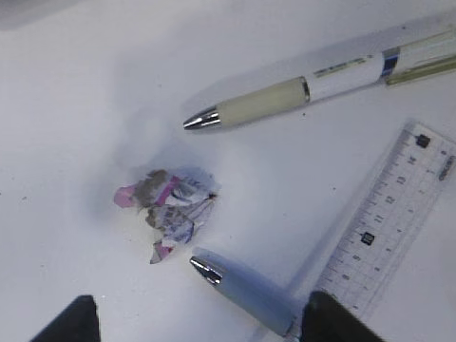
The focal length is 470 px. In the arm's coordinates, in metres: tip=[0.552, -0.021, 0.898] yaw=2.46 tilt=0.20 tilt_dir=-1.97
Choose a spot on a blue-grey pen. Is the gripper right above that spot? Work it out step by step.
Blue-grey pen: at (242, 289)
Spot straight below the gripper: (203, 220)
Error right in the image: about 0.017 m
Error up in the image: about -0.032 m
Image right, in the arm's axes = (cos(yaw), sin(yaw)) = (cos(2.46), sin(2.46)) = (-0.777, 0.630)
Image up, in the arm's axes = (-sin(yaw), cos(yaw)) = (-0.630, -0.777)
Move = error right * image right + error up * image up = 0.017 * (-0.777, 0.630) + (-0.032) * (-0.630, -0.777) = (0.007, 0.036) m
Target = tip + move = (0.552, -0.021) + (0.007, 0.036) = (0.559, 0.015) m
Distance to move = sqrt(0.007^2 + 0.036^2) = 0.037 m
Lined up (within 0.02 m)? 0.037 >= 0.02, so no
